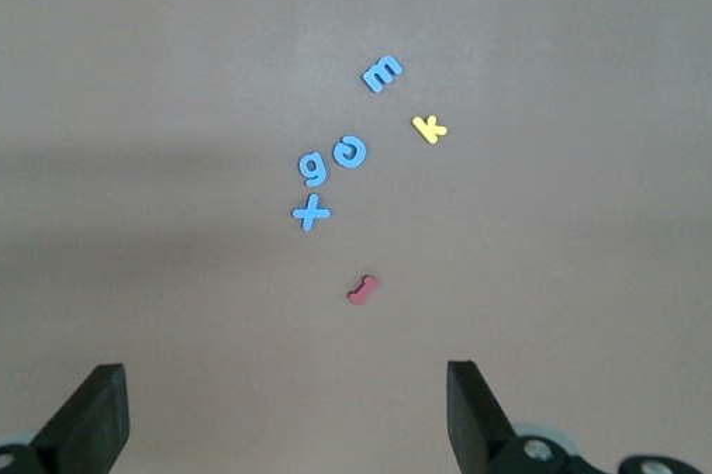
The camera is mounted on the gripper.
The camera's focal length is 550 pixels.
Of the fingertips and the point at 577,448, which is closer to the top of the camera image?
the fingertips
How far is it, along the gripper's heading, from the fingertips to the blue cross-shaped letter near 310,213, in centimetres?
around 39.3cm
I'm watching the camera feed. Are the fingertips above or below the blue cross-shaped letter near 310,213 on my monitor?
below
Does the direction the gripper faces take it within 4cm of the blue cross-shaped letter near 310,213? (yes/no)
yes
